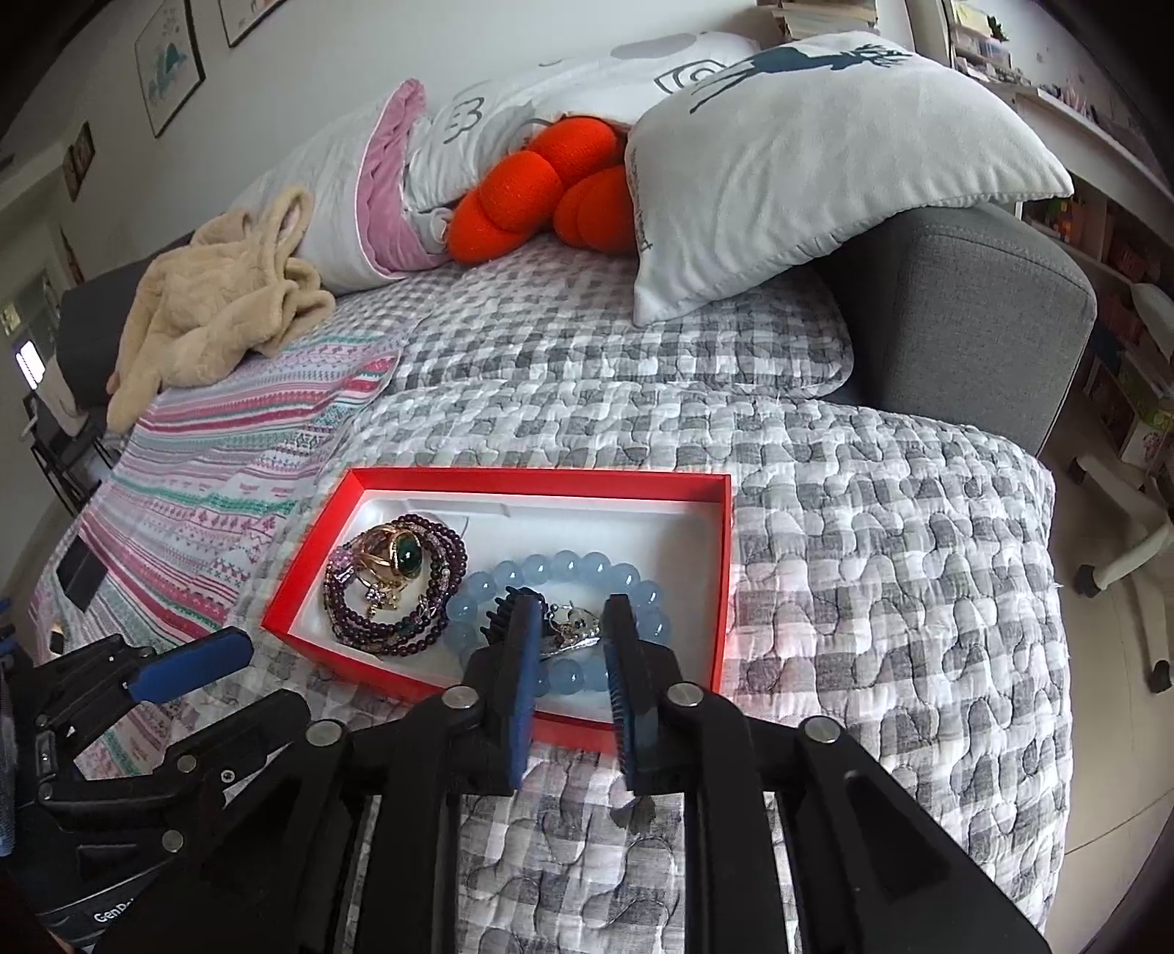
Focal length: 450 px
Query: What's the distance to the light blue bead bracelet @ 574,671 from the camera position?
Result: That's 0.134 m.
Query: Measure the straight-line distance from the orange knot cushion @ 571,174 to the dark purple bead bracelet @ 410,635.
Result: ~0.637 m
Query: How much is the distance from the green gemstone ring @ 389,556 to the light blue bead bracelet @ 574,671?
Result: Looks like 0.090 m.
